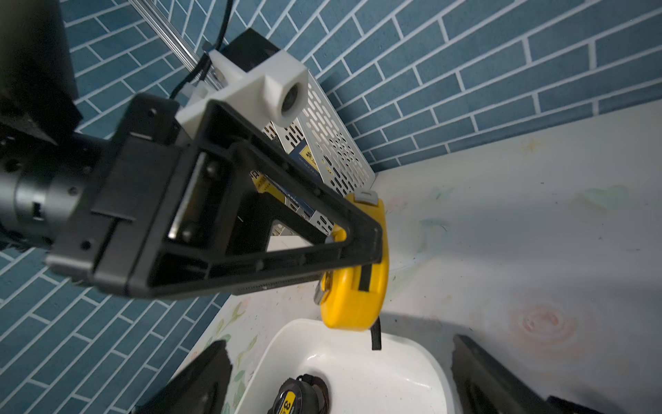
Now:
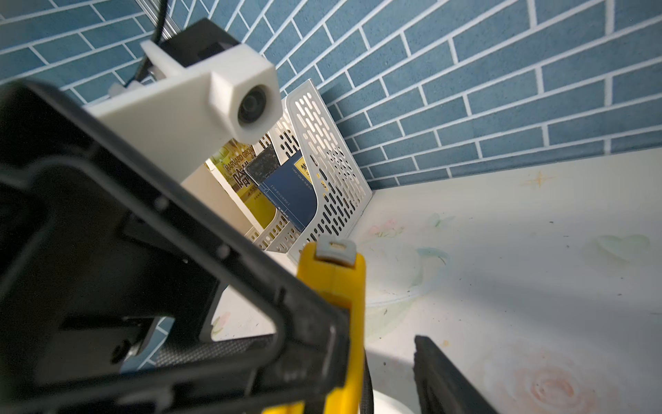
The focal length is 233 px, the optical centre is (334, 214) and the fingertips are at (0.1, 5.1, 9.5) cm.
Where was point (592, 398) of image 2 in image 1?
[574, 323]
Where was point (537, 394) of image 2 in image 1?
[528, 327]
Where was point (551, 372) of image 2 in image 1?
[540, 308]
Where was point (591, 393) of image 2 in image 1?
[573, 320]
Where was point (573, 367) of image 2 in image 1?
[559, 303]
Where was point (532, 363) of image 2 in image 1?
[523, 303]
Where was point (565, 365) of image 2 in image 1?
[552, 301]
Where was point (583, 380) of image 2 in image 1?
[566, 311]
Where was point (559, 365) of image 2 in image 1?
[547, 302]
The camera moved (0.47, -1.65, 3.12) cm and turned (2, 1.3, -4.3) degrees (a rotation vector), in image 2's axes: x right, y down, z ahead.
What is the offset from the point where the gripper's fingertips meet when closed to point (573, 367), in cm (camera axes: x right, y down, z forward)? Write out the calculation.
Same point in image 1: (559, 303)
Lens distortion: small
With the camera's turn undone = (559, 303) rotated by (-2, -1.3, 4.3) degrees = (545, 327)
Shift in y = 327 - 367 = -40 px
Pixels from centre = 327 - 214 = 113 px
Depth = (focal length * move down - pixels from centre * move ahead) / shift = (233 * (-1.65) - 113 * 3.12) / (-40) = (-384.45 - 352.56) / (-40) = -737.01 / (-40) = 18.4 cm
Right of the camera ~ 19.0 cm
Down from the camera ~ 11.3 cm
Offset = (right, down, depth) - fingertips = (19.0, 11.3, 18.4) - (0.1, 5.1, 9.5) = (18.9, 6.2, 8.9) cm
Between the fingers? no
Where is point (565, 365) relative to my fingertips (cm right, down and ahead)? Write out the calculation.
Same point in image 1: (552, 301)
Lens distortion: small, but non-square pixels can throw off triangulation
Depth ~ 19.5 cm
Right of the camera ~ 19.5 cm
Down from the camera ~ 11.8 cm
Offset = (right, down, depth) - fingertips = (19.5, 11.8, 19.5) - (0.1, 5.1, 9.5) = (19.4, 6.7, 10.0) cm
Between the fingers? no
